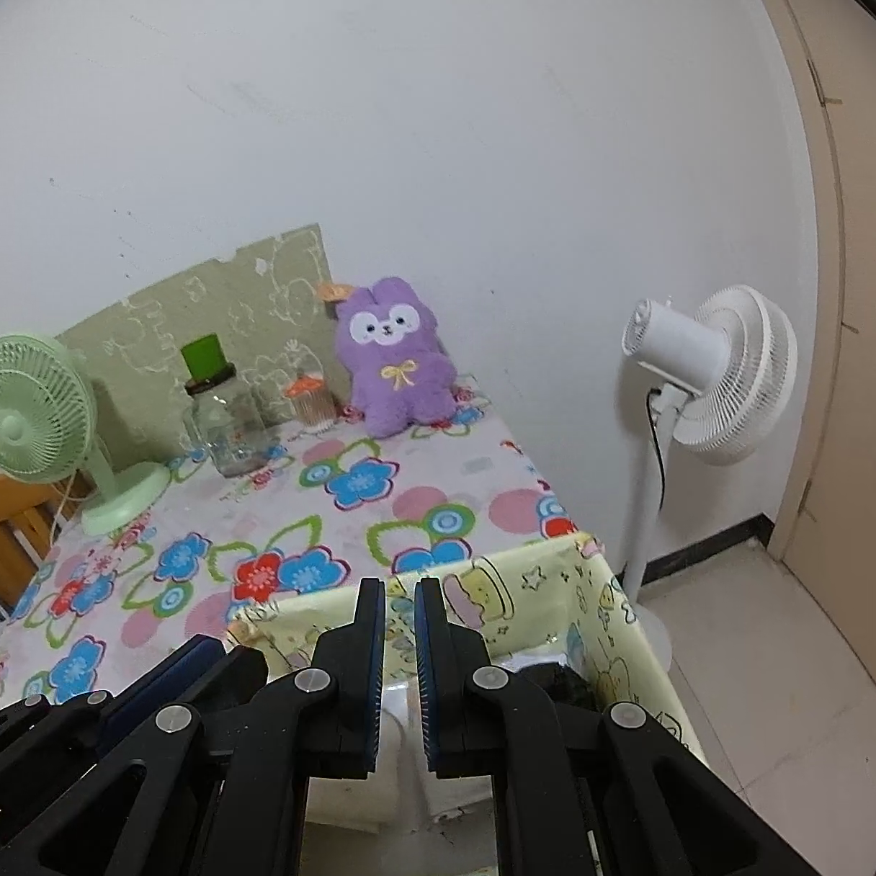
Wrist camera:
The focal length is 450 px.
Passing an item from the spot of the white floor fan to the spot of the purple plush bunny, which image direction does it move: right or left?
left
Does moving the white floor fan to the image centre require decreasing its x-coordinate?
yes
